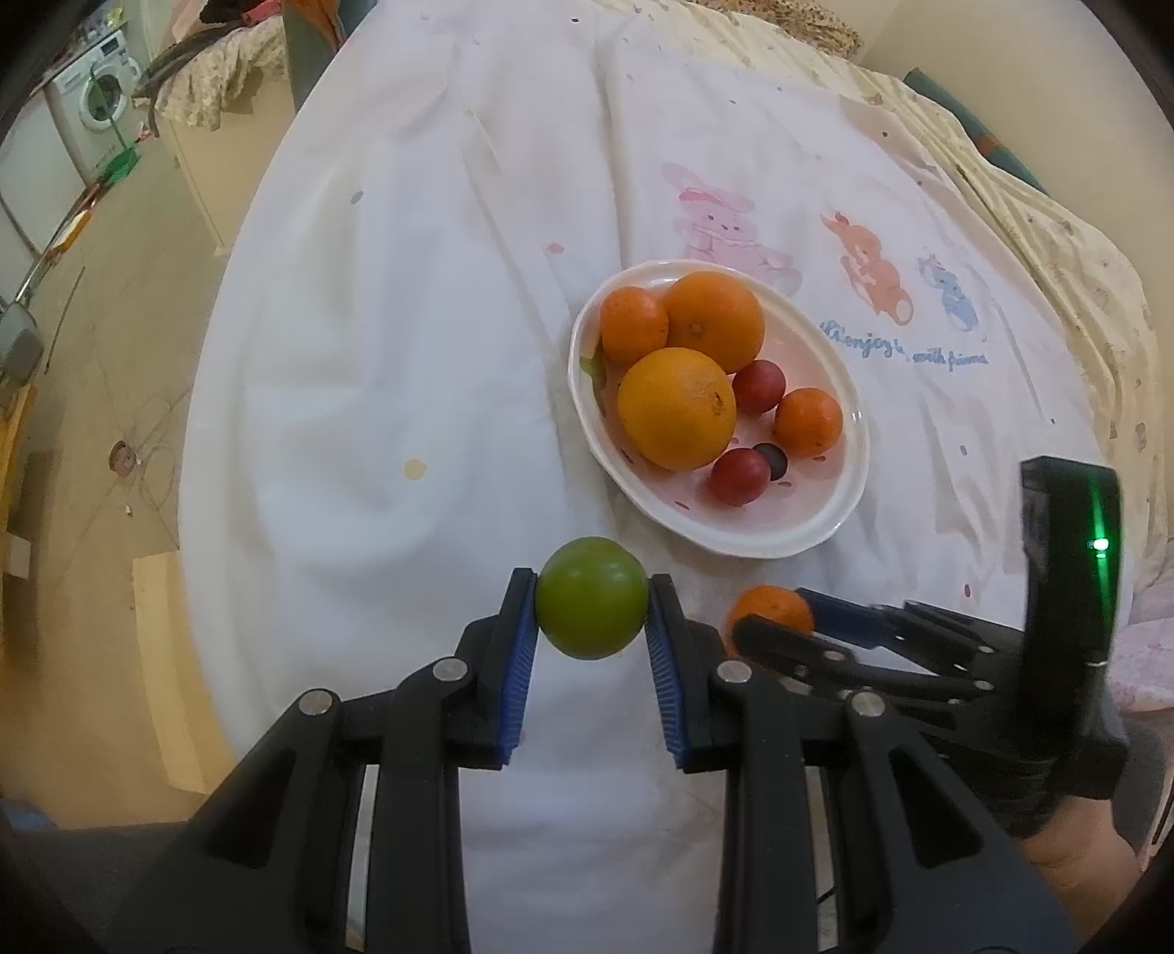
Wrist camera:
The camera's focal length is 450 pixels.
Could you tell me whether the round green fruit at x=593, y=588 would fit into a gap 50 mm wide? (yes/no) -> yes
Okay, the white oval plate at x=800, y=508 versus the round green fruit at x=593, y=588: which one's closer to the camera? -> Looks like the round green fruit.
Calculate the distance from the round green fruit at x=593, y=588 to the white printed cloth at x=385, y=448. -> ~130 mm
Distance of the white printed cloth at x=385, y=448 from the lens? -> That's 189 mm.
